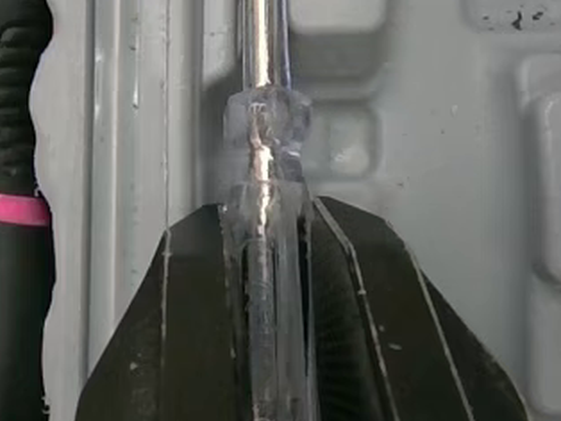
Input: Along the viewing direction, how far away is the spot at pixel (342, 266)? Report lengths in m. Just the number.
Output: 0.082
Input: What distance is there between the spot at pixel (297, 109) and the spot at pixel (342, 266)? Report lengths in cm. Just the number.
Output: 3.0
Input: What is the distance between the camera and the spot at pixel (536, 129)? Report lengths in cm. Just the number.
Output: 10.4
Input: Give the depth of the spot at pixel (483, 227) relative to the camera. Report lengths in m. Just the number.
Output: 0.108
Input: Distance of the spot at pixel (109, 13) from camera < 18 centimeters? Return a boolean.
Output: True
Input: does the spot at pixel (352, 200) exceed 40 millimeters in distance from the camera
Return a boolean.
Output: True
